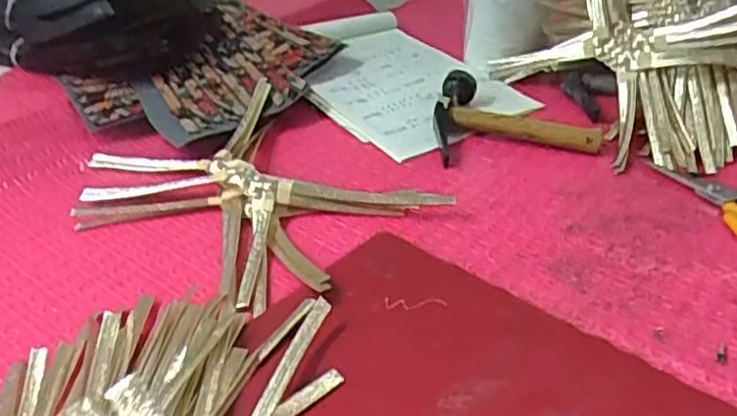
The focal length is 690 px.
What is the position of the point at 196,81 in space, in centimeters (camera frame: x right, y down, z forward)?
(-17.0, -12.4, 68.1)

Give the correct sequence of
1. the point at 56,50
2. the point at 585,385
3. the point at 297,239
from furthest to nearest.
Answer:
the point at 56,50 → the point at 297,239 → the point at 585,385

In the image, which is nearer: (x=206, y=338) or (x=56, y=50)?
(x=206, y=338)

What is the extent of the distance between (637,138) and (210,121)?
0.40m

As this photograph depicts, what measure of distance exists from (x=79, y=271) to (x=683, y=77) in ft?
1.79

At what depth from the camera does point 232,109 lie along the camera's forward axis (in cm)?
65.7

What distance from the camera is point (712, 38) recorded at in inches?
24.43

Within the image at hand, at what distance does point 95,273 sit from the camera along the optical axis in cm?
49.6

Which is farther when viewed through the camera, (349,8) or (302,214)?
(349,8)

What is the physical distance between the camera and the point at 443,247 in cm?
52.2

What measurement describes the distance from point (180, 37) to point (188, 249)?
291 millimetres

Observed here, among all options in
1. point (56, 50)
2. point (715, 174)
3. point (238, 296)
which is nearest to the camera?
point (238, 296)

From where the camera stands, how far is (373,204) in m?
0.55

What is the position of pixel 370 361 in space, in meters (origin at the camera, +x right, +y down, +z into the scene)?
(0.001, 0.088, 0.397)

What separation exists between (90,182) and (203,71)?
6.64 inches

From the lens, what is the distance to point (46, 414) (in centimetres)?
36.3

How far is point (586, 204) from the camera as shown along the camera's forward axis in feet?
1.86

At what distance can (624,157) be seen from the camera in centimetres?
60.4

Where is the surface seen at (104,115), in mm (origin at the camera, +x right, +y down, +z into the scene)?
(-245, -86, 640)

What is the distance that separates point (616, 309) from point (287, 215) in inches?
10.05

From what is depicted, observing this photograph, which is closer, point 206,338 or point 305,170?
point 206,338

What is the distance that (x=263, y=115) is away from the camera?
656 millimetres
